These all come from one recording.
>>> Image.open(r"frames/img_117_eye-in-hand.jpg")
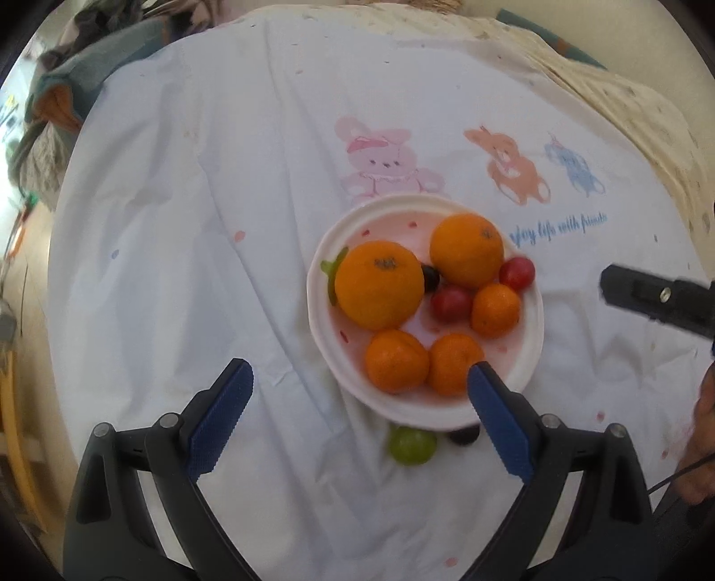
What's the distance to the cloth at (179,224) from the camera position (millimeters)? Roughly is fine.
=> 203 mm
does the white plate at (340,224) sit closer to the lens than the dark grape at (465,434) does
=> No
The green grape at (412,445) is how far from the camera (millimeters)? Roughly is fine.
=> 154 mm
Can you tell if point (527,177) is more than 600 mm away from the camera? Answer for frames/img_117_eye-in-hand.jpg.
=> No
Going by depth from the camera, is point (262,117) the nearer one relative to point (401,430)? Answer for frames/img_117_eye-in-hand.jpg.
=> No
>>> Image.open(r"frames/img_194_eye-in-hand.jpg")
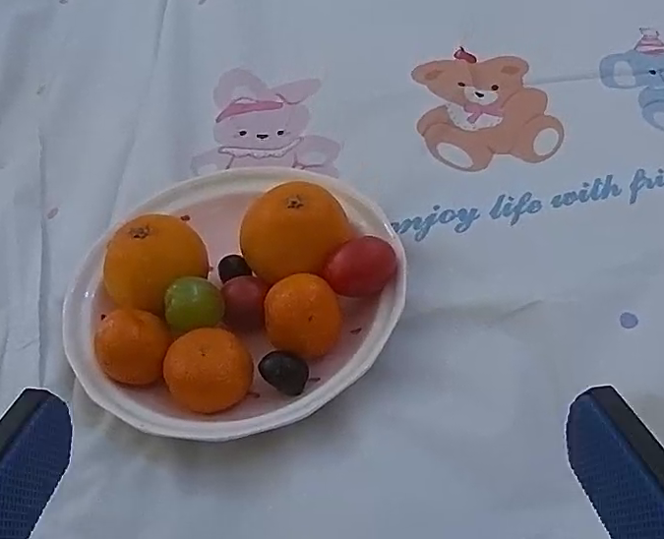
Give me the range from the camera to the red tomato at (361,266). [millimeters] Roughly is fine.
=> 316 mm
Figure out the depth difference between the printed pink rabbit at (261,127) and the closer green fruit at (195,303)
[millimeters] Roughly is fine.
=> 143 mm
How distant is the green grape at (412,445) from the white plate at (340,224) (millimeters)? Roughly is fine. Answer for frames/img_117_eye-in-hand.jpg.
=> 171 mm
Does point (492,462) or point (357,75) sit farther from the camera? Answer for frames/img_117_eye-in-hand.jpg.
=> Point (357,75)
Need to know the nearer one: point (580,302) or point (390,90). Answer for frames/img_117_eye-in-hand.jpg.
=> Point (580,302)
